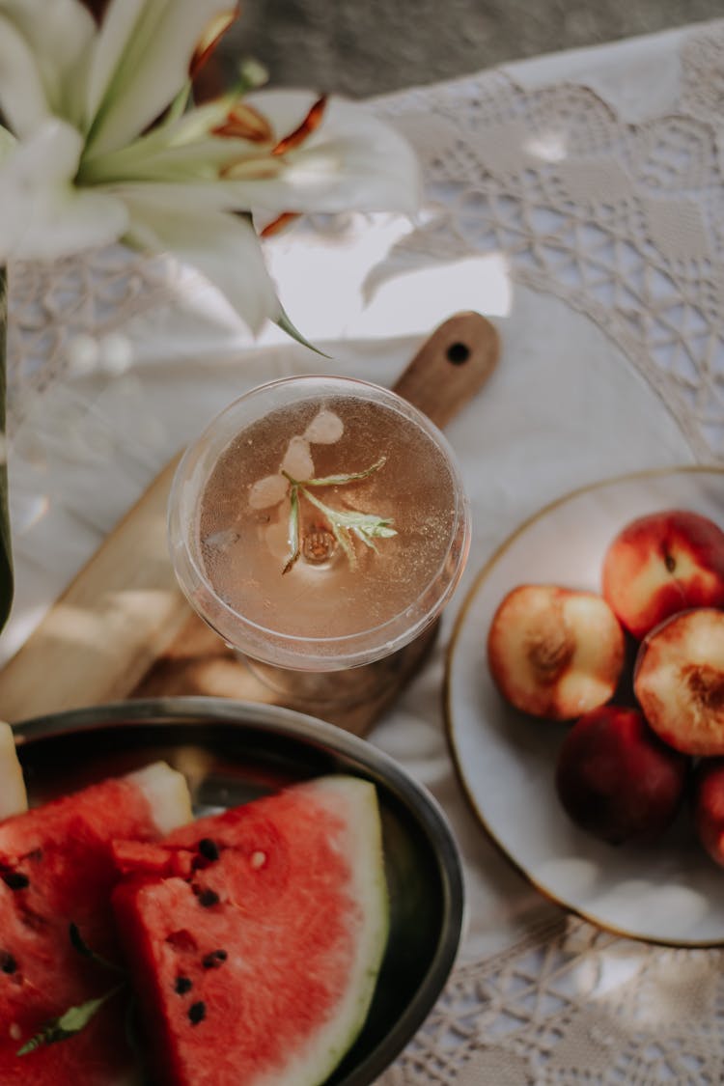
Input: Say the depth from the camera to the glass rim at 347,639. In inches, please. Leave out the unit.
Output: 21.0
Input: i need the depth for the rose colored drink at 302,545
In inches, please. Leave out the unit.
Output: 21.6
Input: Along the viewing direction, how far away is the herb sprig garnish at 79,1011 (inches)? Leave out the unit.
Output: 21.3
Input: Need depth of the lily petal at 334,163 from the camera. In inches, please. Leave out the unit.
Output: 16.7
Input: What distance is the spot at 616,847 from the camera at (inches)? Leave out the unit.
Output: 23.7
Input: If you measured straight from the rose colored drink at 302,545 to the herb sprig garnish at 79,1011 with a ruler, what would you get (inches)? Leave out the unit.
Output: 7.1
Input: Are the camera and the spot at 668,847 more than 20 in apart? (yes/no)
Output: Yes.
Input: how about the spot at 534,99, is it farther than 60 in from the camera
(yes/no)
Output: No.
